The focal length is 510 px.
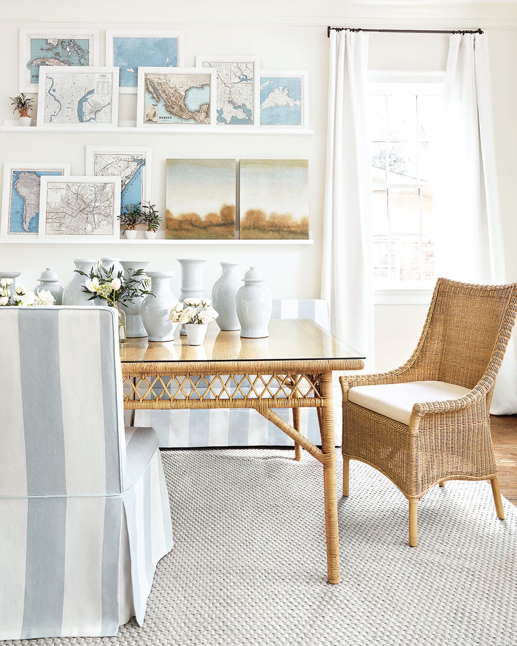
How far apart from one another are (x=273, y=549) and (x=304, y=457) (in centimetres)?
91

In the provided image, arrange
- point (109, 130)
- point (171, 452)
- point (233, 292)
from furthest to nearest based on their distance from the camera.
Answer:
point (109, 130) → point (171, 452) → point (233, 292)

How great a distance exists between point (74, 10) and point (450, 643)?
4.04 meters

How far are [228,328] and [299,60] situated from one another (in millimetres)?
2298

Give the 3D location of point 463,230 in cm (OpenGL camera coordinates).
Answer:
(144, 65, -360)

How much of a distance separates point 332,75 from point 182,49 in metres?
1.04

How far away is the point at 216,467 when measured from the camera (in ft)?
8.68

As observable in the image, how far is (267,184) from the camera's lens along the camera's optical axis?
3.52 metres

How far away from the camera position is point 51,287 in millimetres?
2164

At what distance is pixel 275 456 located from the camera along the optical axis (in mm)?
2801

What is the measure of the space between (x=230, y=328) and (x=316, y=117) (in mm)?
2046

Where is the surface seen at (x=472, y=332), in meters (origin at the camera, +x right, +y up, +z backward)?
(0.95, -0.04, -2.29)

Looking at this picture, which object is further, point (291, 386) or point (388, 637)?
point (291, 386)

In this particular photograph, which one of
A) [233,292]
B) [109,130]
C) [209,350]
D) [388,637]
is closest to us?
[388,637]

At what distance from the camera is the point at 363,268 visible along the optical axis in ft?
11.5

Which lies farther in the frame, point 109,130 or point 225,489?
point 109,130

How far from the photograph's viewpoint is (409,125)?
3.82m

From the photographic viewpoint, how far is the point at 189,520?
6.93 feet

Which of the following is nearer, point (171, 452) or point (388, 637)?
point (388, 637)

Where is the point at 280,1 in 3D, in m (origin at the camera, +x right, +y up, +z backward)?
(0.15, 2.18, -3.48)

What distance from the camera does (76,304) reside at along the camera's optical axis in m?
2.01

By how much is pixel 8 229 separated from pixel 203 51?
1801 mm

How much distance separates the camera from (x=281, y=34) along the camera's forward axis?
3529mm
